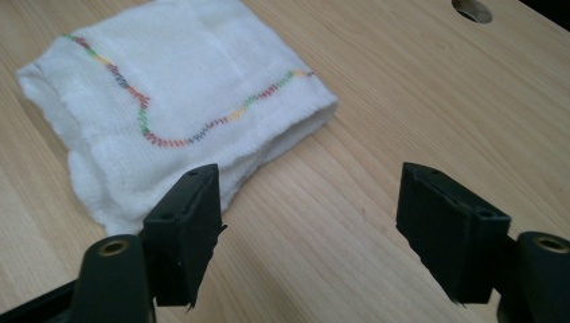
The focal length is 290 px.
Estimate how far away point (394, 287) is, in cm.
16.1
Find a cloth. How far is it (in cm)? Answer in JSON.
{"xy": [172, 90], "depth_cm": 16.3}
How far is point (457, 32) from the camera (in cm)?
30.0
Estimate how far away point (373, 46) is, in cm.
26.2
